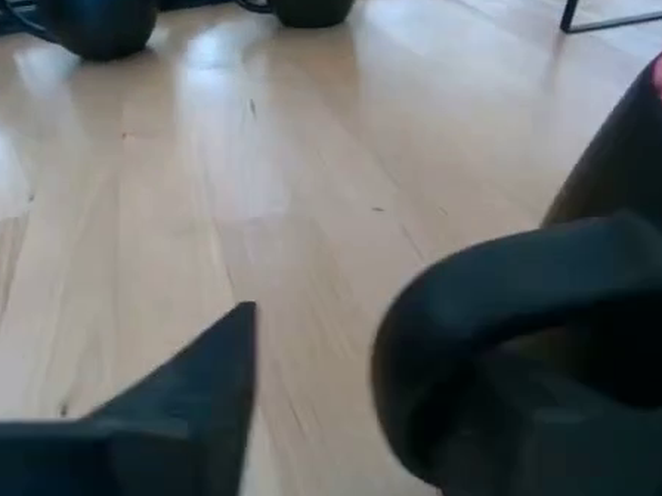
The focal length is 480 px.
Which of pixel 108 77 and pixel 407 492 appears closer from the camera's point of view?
pixel 407 492

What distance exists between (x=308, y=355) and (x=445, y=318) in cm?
11.3

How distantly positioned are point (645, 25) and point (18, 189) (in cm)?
50.7

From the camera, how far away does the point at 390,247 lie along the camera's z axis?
0.722ft

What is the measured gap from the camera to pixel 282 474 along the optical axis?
0.142 metres

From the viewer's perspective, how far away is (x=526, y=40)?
16.54 inches

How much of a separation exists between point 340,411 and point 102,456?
132 millimetres

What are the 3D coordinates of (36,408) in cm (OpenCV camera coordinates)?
(-10.2, 5.6, 15.5)

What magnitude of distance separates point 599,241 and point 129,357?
0.157m

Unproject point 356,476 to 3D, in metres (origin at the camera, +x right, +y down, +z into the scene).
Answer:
(0.007, 0.067, 0.142)

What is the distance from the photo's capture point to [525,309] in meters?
0.066

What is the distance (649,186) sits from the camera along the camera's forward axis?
72mm

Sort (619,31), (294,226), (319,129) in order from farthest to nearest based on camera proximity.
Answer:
(619,31) > (319,129) > (294,226)

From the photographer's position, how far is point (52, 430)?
0.034 meters

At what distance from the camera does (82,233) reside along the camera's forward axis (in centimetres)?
22.8

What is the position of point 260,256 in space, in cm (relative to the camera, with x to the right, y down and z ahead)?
(-3.2, 0.4, 21.5)

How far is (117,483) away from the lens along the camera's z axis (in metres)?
0.035

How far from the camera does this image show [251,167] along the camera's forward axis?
27.3 cm

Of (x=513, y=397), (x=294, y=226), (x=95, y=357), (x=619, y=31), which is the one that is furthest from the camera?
(x=619, y=31)

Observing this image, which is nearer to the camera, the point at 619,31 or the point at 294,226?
the point at 294,226

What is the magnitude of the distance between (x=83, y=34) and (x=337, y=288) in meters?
0.336

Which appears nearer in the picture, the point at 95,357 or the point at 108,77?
the point at 95,357

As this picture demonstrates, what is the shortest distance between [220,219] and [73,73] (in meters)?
0.268
